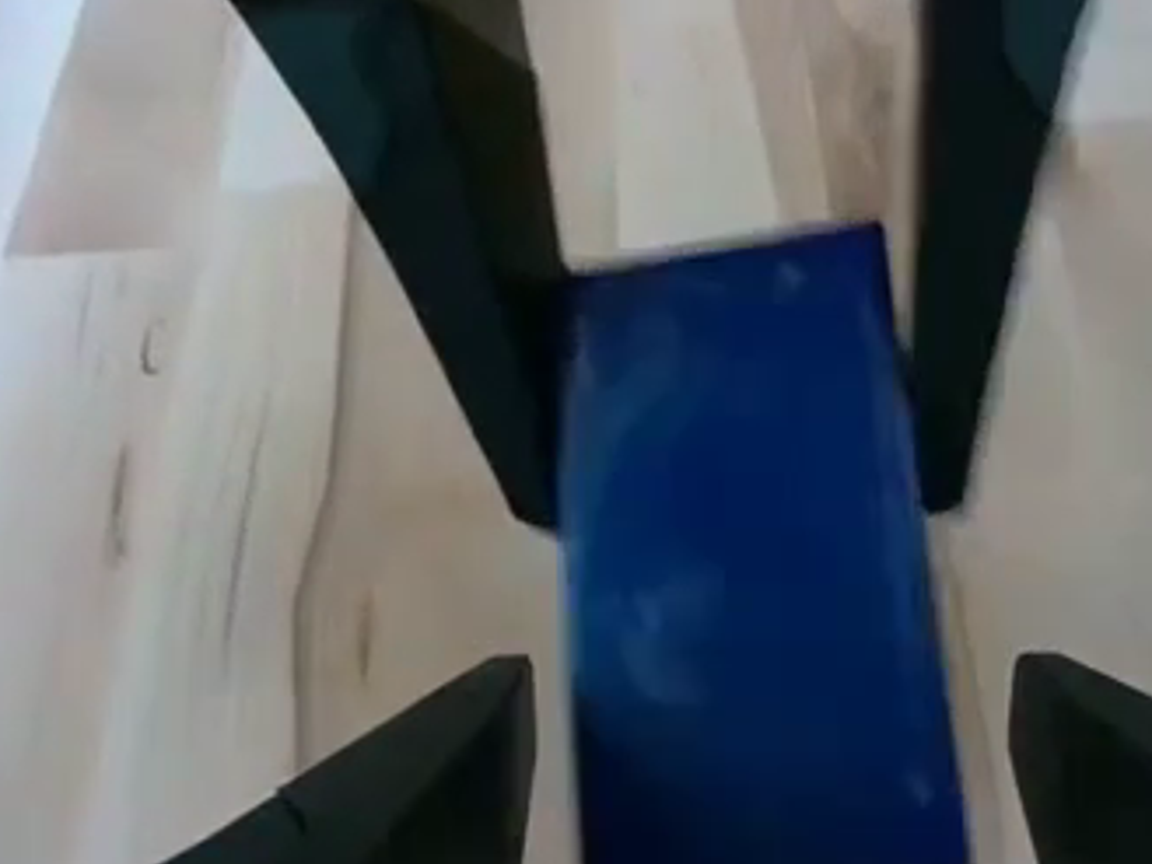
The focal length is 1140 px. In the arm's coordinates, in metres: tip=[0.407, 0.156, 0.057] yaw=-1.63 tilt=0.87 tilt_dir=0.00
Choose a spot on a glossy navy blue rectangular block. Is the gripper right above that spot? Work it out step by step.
Glossy navy blue rectangular block: at (765, 750)
Spot straight below the gripper: (783, 694)
Error right in the picture ≈ -0.002 m
Error up in the picture ≈ -0.008 m
Picture right, in the arm's axes = (cos(yaw), sin(yaw)) = (cos(-1.63), sin(-1.63)) = (-0.059, -0.998)
Picture up, in the arm's axes = (-sin(yaw), cos(yaw)) = (0.998, -0.059)
Move = error right · picture right + error up · picture up = -0.002 · (-0.059, -0.998) + (-0.008) · (0.998, -0.059) = (-0.008, 0.002) m
Target = tip + move = (0.407, 0.156) + (-0.008, 0.002) = (0.399, 0.158) m
Length of the move = √((-0.008)² + 0.002²) = 0.008 m
Lined up (within 0.02 m)? 0.008 < 0.02, so yes
